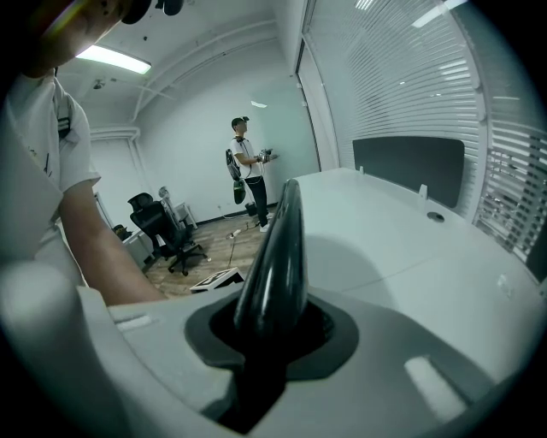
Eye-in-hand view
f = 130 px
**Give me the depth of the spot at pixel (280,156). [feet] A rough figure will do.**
7

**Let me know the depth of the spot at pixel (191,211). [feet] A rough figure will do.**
10

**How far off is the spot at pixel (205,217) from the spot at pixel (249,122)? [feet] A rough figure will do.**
8

